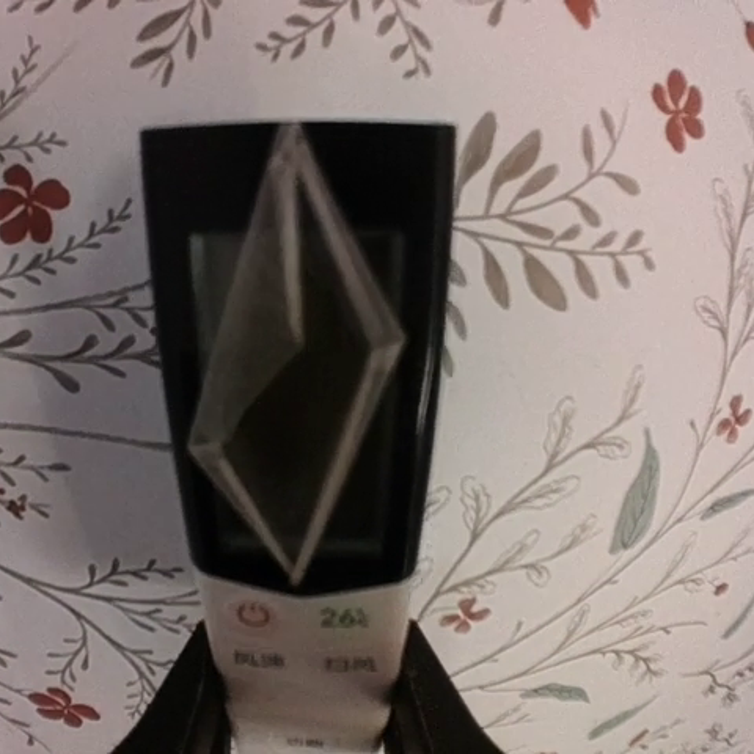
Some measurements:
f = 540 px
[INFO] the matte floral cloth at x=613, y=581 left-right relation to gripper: right
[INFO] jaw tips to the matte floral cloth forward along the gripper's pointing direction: 22 millimetres
